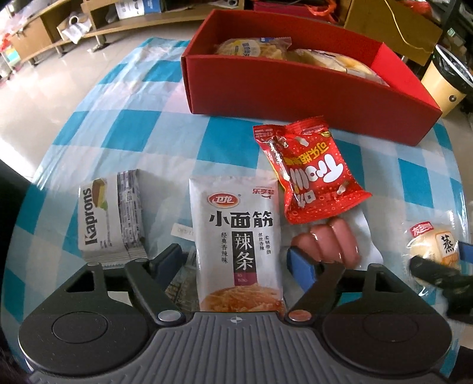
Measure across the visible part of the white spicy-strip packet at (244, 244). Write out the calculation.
Physical size ~ 5.3 cm
Edges: (196, 247), (280, 243)
Size in the image = sqrt((280 - 196)**2 + (247 - 243)**2) = 84 px
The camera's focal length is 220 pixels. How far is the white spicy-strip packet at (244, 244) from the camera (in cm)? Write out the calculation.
Depth = focal length * physical size / size in the image = 220 * 5.3 / 84 = 13.9 cm
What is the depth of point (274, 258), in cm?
13.2
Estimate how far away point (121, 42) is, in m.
0.758
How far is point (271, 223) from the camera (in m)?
0.143
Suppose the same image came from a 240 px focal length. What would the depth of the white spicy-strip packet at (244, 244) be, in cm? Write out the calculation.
Depth = focal length * physical size / size in the image = 240 * 5.3 / 84 = 15.1 cm
